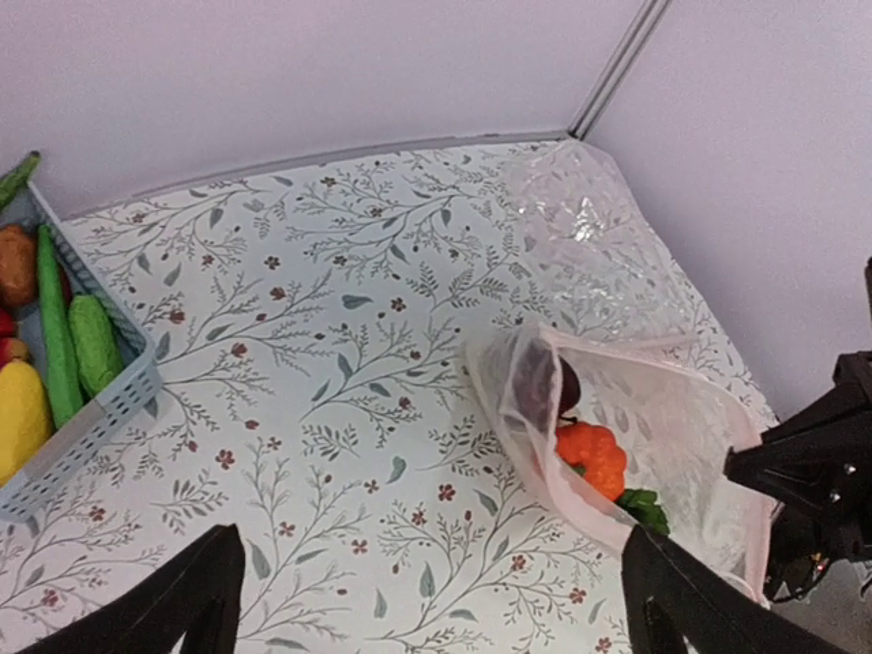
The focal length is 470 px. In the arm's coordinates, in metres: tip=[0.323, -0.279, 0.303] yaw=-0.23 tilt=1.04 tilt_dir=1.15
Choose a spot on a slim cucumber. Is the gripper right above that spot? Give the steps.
Slim cucumber: pixel (61, 380)
Where the gripper would land: (320, 572)
Error right in the image ≈ -0.234 m
Error up in the image ≈ 0.110 m
Image right, in the arm's axes = (cos(yaw), sin(yaw)) = (cos(-0.23), sin(-0.23)) = (0.974, -0.228)
Image up, in the arm's axes = (-sin(yaw), cos(yaw)) = (0.228, 0.974)
Move = error right · image right + error up · image up = -0.234 · (0.974, -0.228) + 0.110 · (0.228, 0.974) = (-0.203, 0.160) m
Target = tip + move = (0.323, -0.279) + (-0.203, 0.160) = (0.120, -0.119) m
Length of the move = √((-0.203)² + 0.160²) = 0.258 m
Lined up (within 0.02 m)? 0.258 ≥ 0.02, so no
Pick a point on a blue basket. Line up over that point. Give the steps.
Blue basket: pixel (76, 442)
Where the gripper would land: (320, 572)
Error right in the image ≈ -0.208 m
Error up in the image ≈ 0.065 m
Image right, in the arm's axes = (cos(yaw), sin(yaw)) = (cos(-0.23), sin(-0.23)) = (0.974, -0.228)
Image up, in the arm's axes = (-sin(yaw), cos(yaw)) = (0.228, 0.974)
Move = error right · image right + error up · image up = -0.208 · (0.974, -0.228) + 0.065 · (0.228, 0.974) = (-0.188, 0.111) m
Target = tip + move = (0.323, -0.279) + (-0.188, 0.111) = (0.135, -0.168) m
Length of the move = √((-0.188)² + 0.111²) = 0.218 m
Lined up already (within 0.02 m)? 0.218 ≥ 0.02, so no
